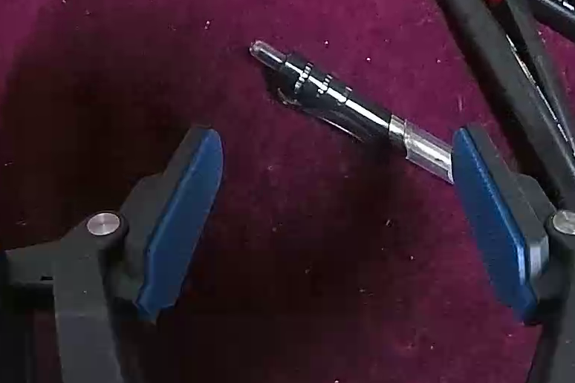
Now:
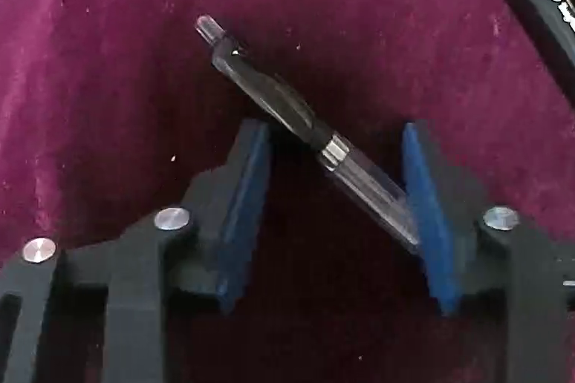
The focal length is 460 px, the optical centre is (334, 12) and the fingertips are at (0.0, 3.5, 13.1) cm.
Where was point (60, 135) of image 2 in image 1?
[48, 137]
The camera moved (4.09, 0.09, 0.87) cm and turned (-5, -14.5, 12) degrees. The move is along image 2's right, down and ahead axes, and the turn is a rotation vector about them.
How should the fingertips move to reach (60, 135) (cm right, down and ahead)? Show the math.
In image 1: (48, 137)
Lens distortion: large, but it has little effect on this depth
Without the rotation = (48, 137) rotated by (5, 14.5, -12) degrees = (217, 122)
Parallax in x = 217 - 60 = 157 px
Pixels from centre = 217 - 334 = -117 px
Depth = (focal length × move right - pixels from centre × move ahead) / parallax = (460 × 4.09 - (-117) × 0.87) / 157 = (1881.4 - (-101.79)) / 157 = 1983.19 / 157 = 12.6 cm
Right of the camera ≈ -8.9 cm
Down from the camera ≈ 4.0 cm
Offset = (right, down, depth) - fingertips = (-8.9, 4.0, 12.6) - (0.0, 3.5, 13.1) = (-8.9, 0.5, -0.5) cm
If I closed now, would that point be between the fingertips? no
